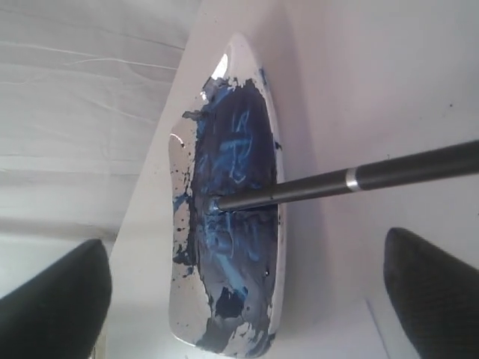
Fingertips: closer than 10 cm to the brush handle?
[1] Yes [2] No
Answer: 1
